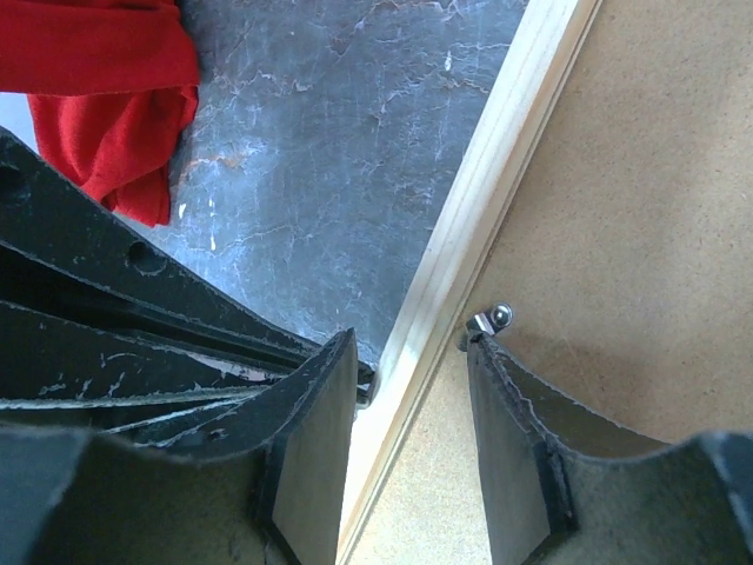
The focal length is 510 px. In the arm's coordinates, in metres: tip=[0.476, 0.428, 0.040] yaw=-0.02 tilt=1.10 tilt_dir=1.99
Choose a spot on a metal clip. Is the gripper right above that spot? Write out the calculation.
Metal clip: at (488, 321)
Where the gripper would land: (438, 339)
Error right in the picture ≈ 0.014 m
Error up in the picture ≈ 0.005 m
Picture right, in the arm's axes = (cos(yaw), sin(yaw)) = (cos(-0.02), sin(-0.02)) = (1.000, -0.020)
Picture up, in the arm's axes = (-sin(yaw), cos(yaw)) = (0.020, 1.000)
Move = error right × picture right + error up × picture up = 0.014 × (1.000, -0.020) + 0.005 × (0.020, 1.000) = (0.014, 0.005) m
Goal = tip + move = (0.476, 0.428) + (0.014, 0.005) = (0.490, 0.433) m
Distance to move = √(0.014² + 0.005²) = 0.015 m
Lined up (within 0.02 m)? 0.015 < 0.02, so yes
